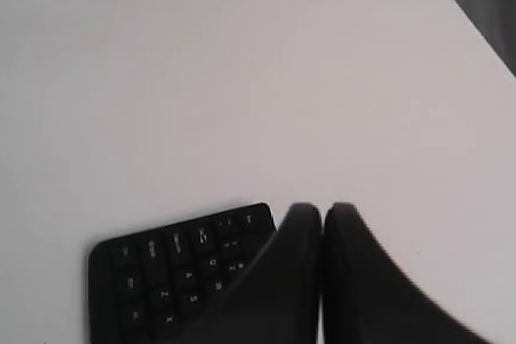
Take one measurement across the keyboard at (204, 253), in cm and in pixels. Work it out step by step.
Real size ~ 14.8 cm
Opposite edges: (90, 312), (272, 219)
Size in pixels = sqrt((272 - 90)**2 + (312 - 219)**2) = 204 px
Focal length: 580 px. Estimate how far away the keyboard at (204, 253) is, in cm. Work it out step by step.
Depth = focal length * real size / size in pixels = 580 * 14.8 / 204 = 42.1 cm
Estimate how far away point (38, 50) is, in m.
0.574
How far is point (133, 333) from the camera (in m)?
0.403
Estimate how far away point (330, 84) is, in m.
0.611
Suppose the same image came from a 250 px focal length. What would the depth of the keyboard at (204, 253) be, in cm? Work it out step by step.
Depth = focal length * real size / size in pixels = 250 * 14.8 / 204 = 18.1 cm
